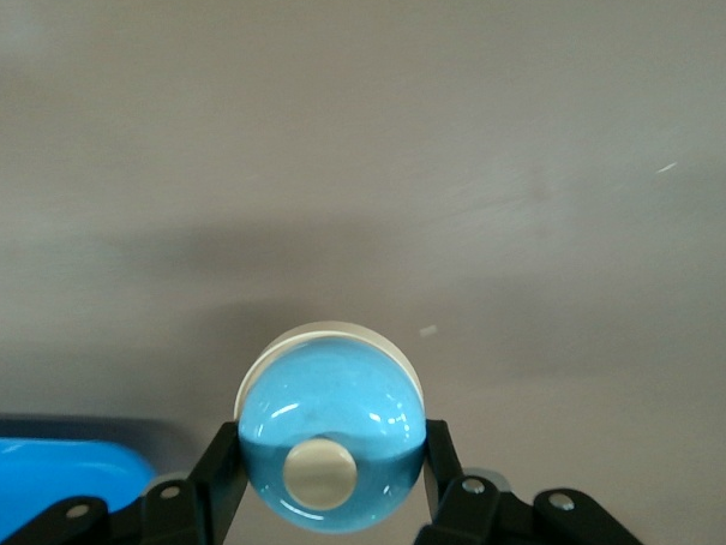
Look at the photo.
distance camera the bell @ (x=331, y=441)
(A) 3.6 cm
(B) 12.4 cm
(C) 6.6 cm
B
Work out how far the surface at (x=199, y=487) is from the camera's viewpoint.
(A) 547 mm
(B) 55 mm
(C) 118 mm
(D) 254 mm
C
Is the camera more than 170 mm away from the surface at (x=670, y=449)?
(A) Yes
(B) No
A
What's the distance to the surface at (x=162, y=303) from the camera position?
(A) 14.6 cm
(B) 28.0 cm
B
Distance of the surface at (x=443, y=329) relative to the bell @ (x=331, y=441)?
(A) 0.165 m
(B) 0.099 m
A
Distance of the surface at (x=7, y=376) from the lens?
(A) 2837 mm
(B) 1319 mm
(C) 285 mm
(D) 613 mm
C
